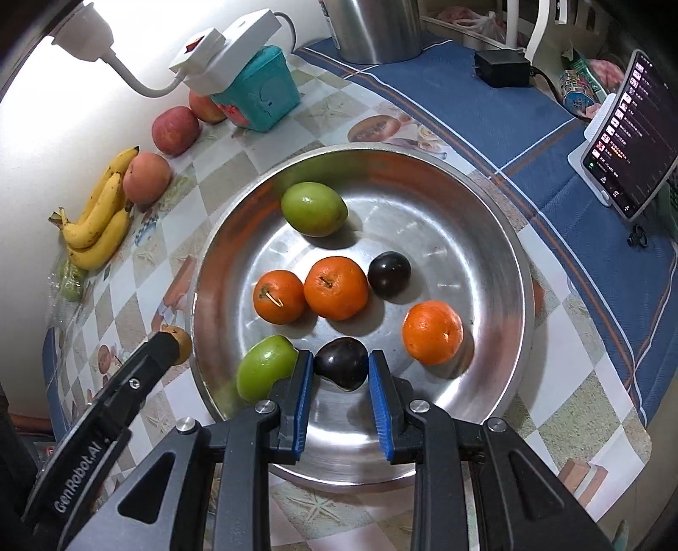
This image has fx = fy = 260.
Tell me the distance from the viewpoint to the teal box. (in millimeters)
203
Would you mind estimating how wide the dark cherry at <389, 272> is (millimeters)?
27
Compare the depth of the steel bowl and the dark cherry at <389, 272>. Which is farther?
steel bowl
